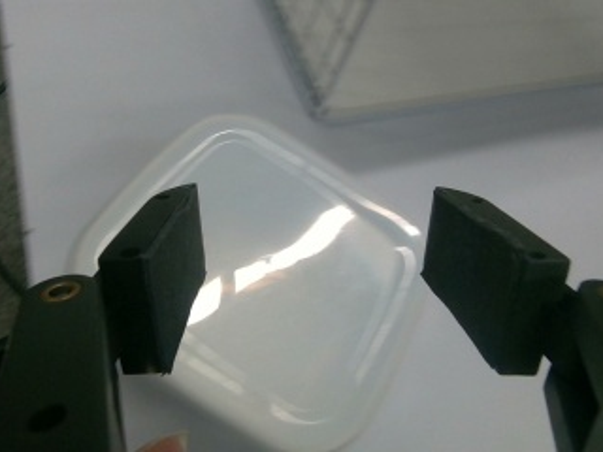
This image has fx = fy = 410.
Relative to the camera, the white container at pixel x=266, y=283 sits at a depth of 8 in.
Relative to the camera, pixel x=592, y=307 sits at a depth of 3 in.
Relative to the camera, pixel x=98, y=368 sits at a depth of 2 in.
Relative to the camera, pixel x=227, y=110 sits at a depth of 10 in.
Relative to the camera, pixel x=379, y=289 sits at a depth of 9 in.
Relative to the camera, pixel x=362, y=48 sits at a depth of 12 in.
